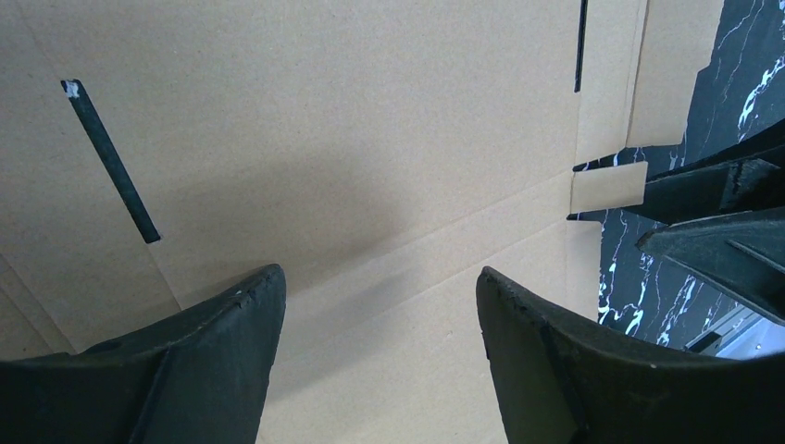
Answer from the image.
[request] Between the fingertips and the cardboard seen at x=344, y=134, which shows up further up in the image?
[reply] The cardboard seen at x=344, y=134 is further up in the image.
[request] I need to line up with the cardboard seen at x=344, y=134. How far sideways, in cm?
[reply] Best guess: 1.2cm to the left.
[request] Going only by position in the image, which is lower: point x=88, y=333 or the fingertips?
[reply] Point x=88, y=333 is lower in the image.
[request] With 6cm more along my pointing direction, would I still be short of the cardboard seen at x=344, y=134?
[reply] No.
